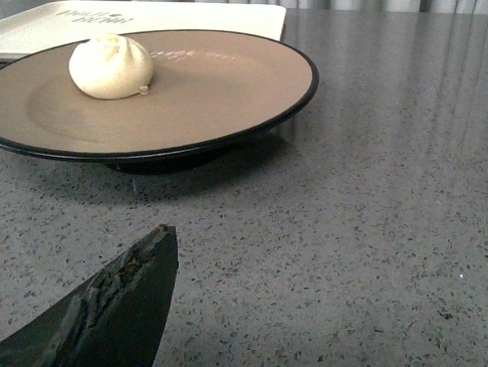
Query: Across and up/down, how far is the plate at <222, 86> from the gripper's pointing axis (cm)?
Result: 7.0 centimetres left and 4.8 centimetres down
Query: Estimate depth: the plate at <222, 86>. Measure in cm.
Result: 31.9 centimetres
